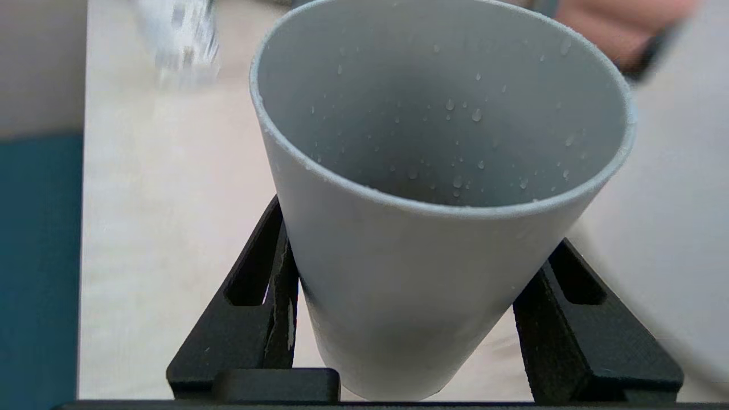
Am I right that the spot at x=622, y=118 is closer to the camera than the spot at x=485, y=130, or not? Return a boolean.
true
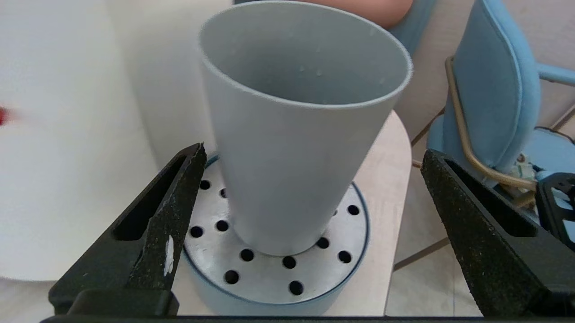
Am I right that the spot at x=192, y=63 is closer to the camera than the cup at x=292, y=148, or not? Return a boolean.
false
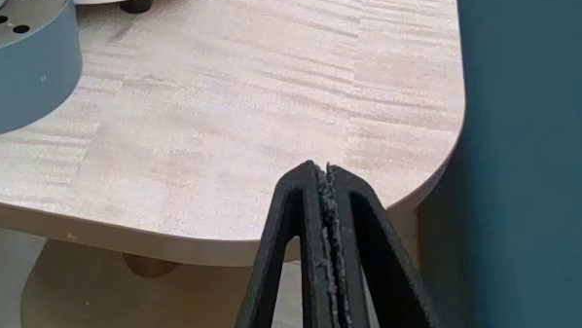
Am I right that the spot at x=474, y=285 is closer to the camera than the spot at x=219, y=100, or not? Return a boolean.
false
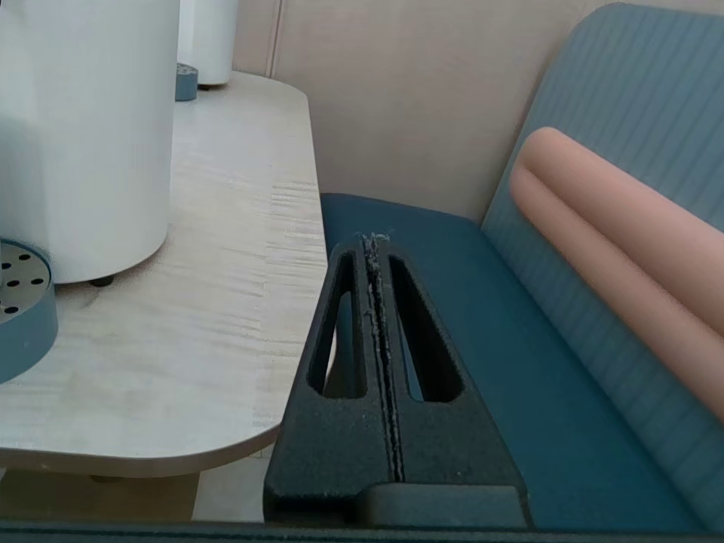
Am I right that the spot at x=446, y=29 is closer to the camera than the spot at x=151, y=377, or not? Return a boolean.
false
